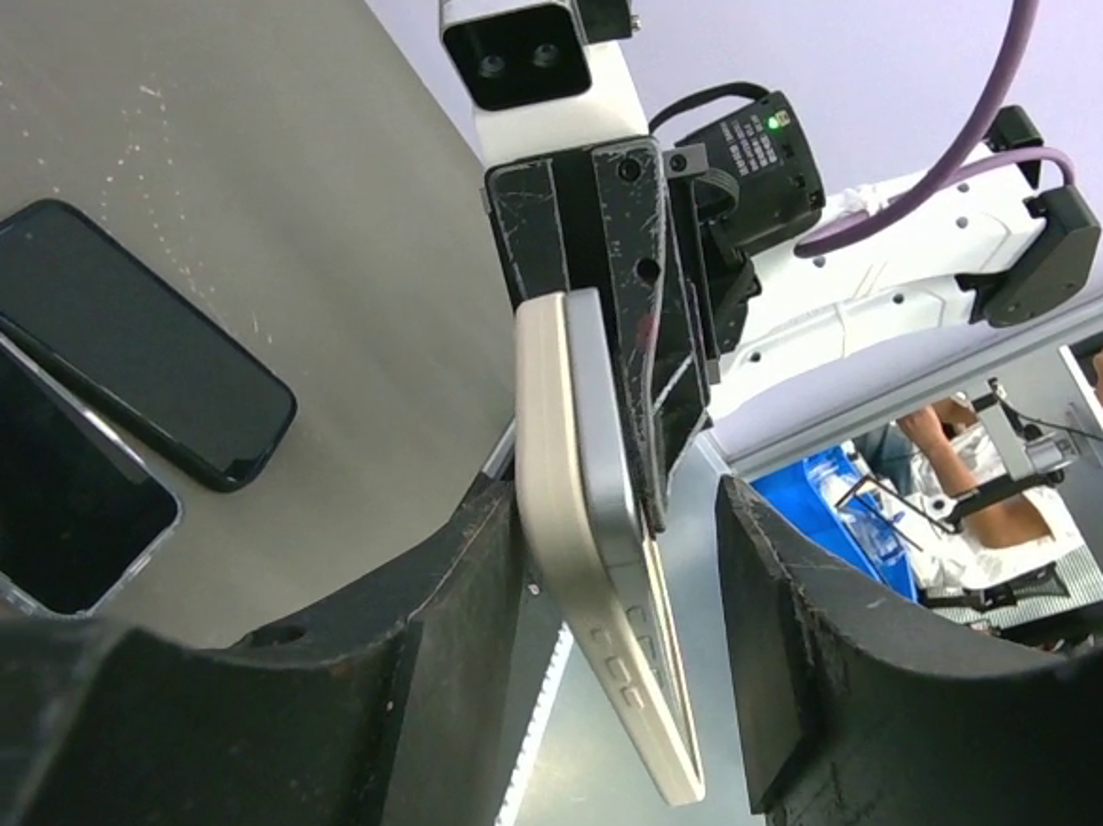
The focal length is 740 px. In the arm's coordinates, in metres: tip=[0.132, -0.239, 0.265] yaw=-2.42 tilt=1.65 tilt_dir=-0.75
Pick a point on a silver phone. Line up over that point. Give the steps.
Silver phone: at (613, 496)
Where the gripper would land: (58, 781)
Offset right in the image: about -0.015 m (measured in the arm's xy plane; from this camera angle, the point appears right of the landing spot)
Offset up in the image: about -0.017 m (measured in the arm's xy plane; from this camera angle, the point appears above the landing spot)
Image right, in the arm's axes = (cos(yaw), sin(yaw)) = (cos(-2.42), sin(-2.42)) = (-0.751, -0.661)
Image up, in the arm's axes = (-sin(yaw), cos(yaw)) = (0.661, -0.751)
Move = offset right * image right + offset up * image up = -0.015 * (-0.751, -0.661) + (-0.017) * (0.661, -0.751) = (0.000, 0.023) m
Target = tip + move = (0.132, -0.239) + (0.000, 0.023) = (0.132, -0.216) m
Distance to move = sqrt(0.000^2 + 0.023^2) = 0.023 m
Lined up already (within 0.02 m)? 0.023 >= 0.02, so no
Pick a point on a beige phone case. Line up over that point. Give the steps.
Beige phone case: at (562, 515)
Where the gripper would land: (58, 781)
Offset right in the image: about -0.018 m (measured in the arm's xy plane; from this camera angle, the point appears right of the landing spot)
Offset up in the image: about -0.019 m (measured in the arm's xy plane; from this camera angle, the point appears above the landing spot)
Image right, in the arm's axes = (cos(yaw), sin(yaw)) = (cos(-2.42), sin(-2.42)) = (-0.751, -0.661)
Image up, in the arm's axes = (-sin(yaw), cos(yaw)) = (0.661, -0.751)
Move = offset right * image right + offset up * image up = -0.018 * (-0.751, -0.661) + (-0.019) * (0.661, -0.751) = (0.001, 0.026) m
Target = tip + move = (0.132, -0.239) + (0.001, 0.026) = (0.133, -0.213) m
Distance to move = sqrt(0.001^2 + 0.026^2) = 0.026 m
Lined up already (within 0.02 m)? 0.026 >= 0.02, so no
